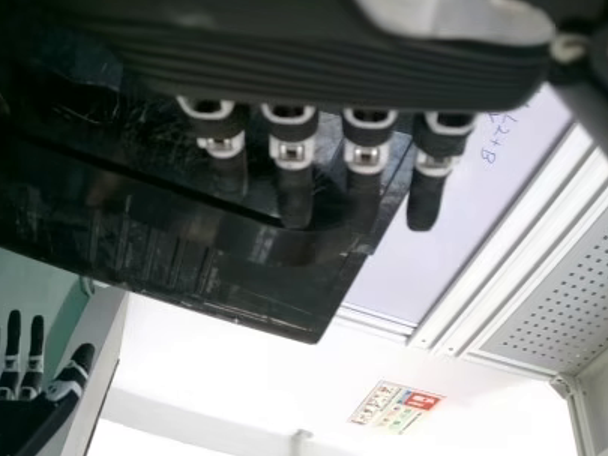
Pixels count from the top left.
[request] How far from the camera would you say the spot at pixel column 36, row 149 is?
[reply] Approx. 28.8 cm
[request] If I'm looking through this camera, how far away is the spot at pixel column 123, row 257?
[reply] Approx. 33.5 cm
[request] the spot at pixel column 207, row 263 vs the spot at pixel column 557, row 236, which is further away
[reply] The spot at pixel column 557, row 236
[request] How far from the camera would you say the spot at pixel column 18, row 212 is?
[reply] Approx. 32.4 cm
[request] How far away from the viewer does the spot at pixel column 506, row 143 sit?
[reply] Approx. 63.3 cm
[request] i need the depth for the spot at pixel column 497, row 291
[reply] Approx. 75.0 cm
